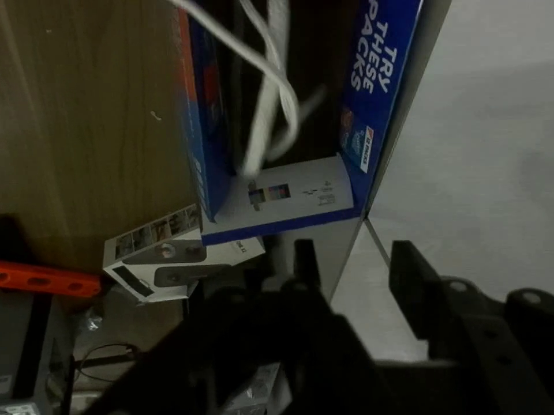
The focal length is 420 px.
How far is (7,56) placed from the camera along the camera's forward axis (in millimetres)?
472

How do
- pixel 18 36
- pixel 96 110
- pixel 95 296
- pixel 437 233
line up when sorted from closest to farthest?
pixel 437 233, pixel 18 36, pixel 96 110, pixel 95 296

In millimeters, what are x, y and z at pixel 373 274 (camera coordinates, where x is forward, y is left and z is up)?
(419, -96, -67)

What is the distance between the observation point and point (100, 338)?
33.80 inches

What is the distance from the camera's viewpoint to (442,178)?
1.005 feet

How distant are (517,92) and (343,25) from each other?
0.28 m

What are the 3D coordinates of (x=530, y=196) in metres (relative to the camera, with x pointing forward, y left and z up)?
(0.237, -0.142, 0.006)

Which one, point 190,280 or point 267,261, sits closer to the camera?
point 190,280

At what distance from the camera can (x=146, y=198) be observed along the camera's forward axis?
0.64 meters

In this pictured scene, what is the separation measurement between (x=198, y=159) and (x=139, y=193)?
0.32m

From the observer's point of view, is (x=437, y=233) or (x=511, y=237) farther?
(x=437, y=233)

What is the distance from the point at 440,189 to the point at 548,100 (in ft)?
0.33

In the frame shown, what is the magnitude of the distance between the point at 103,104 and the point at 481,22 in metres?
0.44

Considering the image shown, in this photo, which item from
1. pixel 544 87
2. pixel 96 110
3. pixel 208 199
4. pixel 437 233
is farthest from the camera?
pixel 96 110

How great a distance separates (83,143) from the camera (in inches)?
21.98

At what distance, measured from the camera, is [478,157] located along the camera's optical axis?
27.1cm

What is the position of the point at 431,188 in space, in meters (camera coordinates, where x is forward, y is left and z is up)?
(0.319, -0.116, 0.014)

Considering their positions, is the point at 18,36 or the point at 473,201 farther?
the point at 18,36

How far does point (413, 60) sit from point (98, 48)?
357mm

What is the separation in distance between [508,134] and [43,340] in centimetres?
66.7

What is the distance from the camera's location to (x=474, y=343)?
0.09 meters

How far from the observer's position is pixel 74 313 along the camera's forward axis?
0.76m

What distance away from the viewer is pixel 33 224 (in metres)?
0.62
